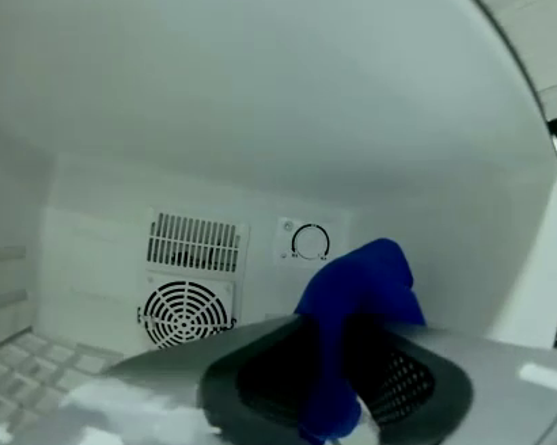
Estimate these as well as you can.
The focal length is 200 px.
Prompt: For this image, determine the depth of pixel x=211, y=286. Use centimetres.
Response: 19.9

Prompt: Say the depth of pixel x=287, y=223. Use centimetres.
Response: 22.3

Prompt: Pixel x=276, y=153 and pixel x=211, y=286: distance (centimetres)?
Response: 14.4

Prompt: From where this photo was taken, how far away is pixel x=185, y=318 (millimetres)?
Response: 187

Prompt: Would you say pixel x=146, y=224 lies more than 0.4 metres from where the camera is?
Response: No.

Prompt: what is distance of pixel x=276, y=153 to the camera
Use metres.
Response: 0.125

